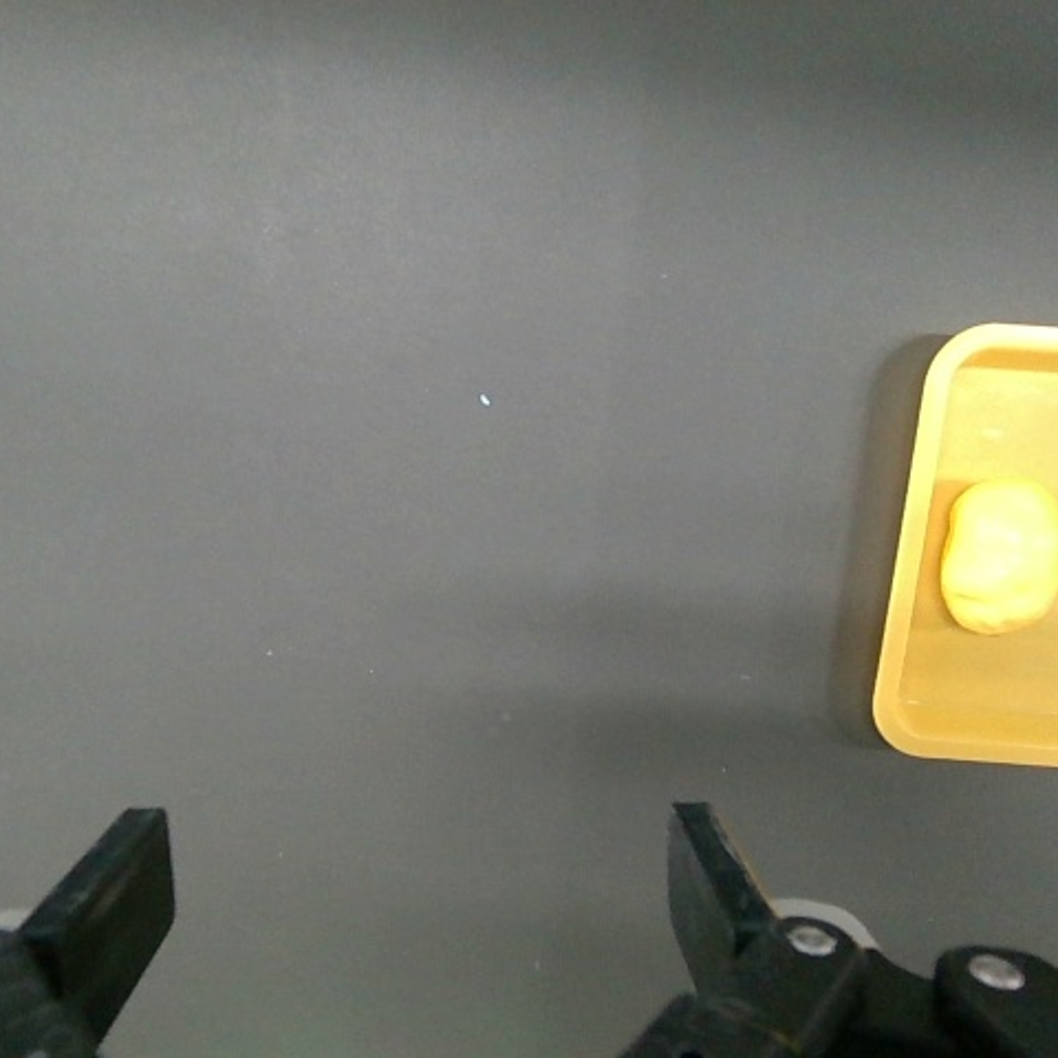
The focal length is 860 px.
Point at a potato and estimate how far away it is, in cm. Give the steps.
Position in the image: (1003, 556)
Endpoints: (991, 636), (1021, 480)
Apparent size = √((1021 − 991)² + (636 − 480)²) = 159 px
Actual size ≈ 9.2 cm
Distance = focal length × actual size / apparent size = 860 × 9.2 / 159 = 49.8 cm
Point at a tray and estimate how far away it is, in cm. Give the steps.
Position in the image: (1043, 397)
Endpoints: (1021, 764), (1046, 328)
Apparent size = √((1046 − 1021)² + (764 − 328)²) = 437 px
Actual size ≈ 26.7 cm
Distance = focal length × actual size / apparent size = 860 × 26.7 / 437 = 52.5 cm
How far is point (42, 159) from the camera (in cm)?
50.3
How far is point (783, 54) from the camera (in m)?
0.480
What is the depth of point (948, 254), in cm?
49.8
